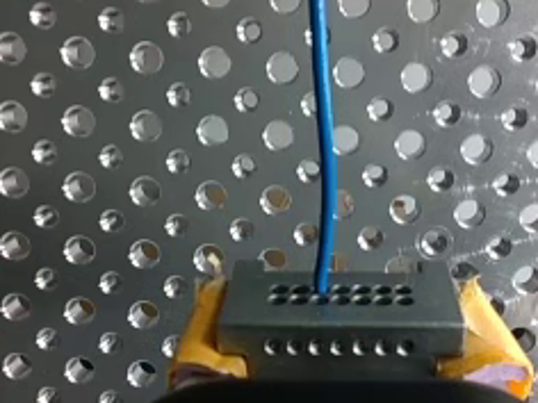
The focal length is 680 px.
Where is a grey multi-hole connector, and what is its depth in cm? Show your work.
Location: (372, 331)
Edges: (219, 320), (463, 323)
Size in the image = √((463 − 219)² + (323 − 320)²) = 244 px
Real size ≈ 3.9 cm
Distance from the camera = focal length × real size ÷ size in the image = 680 × 3.9 ÷ 244 = 10.9 cm
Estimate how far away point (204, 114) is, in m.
0.206
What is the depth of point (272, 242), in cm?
21.4
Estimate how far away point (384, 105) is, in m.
0.211
